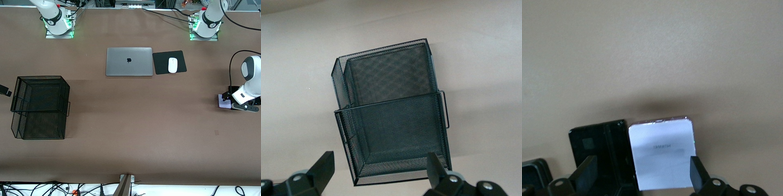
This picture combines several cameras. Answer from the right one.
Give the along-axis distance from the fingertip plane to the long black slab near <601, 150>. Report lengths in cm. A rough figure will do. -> 3 centimetres
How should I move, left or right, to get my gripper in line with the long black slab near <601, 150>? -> left
